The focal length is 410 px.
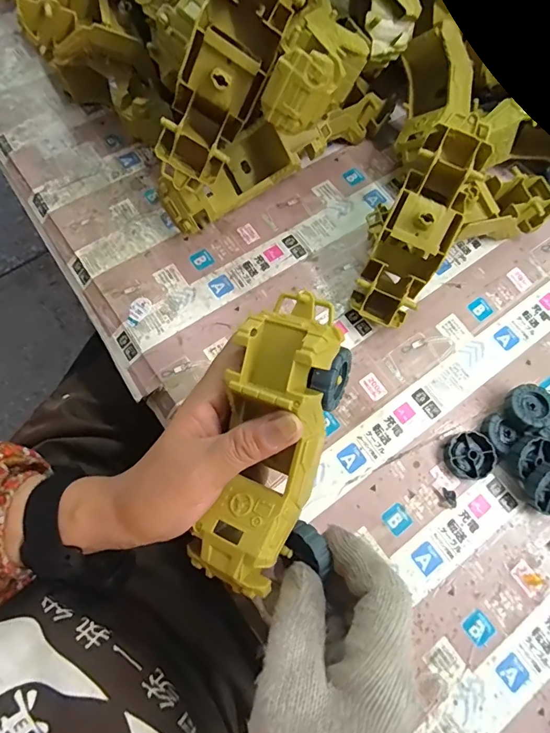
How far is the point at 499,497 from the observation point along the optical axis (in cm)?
34.8

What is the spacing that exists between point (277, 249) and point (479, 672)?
1.283 feet

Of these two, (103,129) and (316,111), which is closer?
(316,111)

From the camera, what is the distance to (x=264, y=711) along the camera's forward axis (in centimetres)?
19.7

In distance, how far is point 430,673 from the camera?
0.30 metres

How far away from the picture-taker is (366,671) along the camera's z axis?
0.20 m

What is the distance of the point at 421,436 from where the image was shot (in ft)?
1.18

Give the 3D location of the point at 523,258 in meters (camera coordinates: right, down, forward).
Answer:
(0.250, -0.110, 0.418)

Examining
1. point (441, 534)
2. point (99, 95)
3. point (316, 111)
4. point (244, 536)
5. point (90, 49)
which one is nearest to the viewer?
point (244, 536)

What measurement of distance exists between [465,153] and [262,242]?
0.20 meters

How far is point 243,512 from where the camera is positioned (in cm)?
23.4

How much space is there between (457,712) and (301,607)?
0.588 ft

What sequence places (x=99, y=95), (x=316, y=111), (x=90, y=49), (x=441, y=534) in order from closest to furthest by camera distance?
1. (x=316, y=111)
2. (x=441, y=534)
3. (x=90, y=49)
4. (x=99, y=95)

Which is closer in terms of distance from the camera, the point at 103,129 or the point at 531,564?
the point at 531,564

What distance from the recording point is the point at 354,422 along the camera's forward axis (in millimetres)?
360

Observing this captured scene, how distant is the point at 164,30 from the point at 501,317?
38.1cm

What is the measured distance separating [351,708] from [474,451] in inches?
8.70

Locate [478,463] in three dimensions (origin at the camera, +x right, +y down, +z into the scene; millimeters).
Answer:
(170, 81, 346)

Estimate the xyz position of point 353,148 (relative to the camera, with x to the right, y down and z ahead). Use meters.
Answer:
(0.087, -0.242, 0.461)

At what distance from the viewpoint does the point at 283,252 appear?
0.41 m

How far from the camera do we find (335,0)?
400 millimetres

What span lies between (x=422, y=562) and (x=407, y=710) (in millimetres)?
147

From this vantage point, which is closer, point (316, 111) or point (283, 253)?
point (316, 111)
